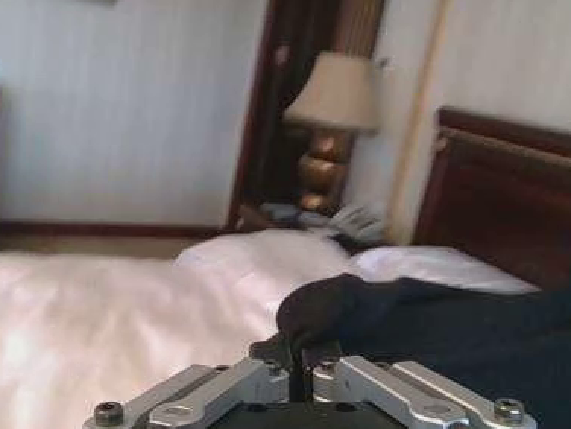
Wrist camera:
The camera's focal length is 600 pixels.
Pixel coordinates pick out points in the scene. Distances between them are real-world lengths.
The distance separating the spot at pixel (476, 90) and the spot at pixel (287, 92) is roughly 1.7 m.
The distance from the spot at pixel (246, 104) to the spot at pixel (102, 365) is 3.0 m.
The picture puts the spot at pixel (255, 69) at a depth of 3.8 m.
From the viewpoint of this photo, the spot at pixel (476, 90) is 2.4 m away.
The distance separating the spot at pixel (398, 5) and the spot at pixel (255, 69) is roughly 1.3 m.
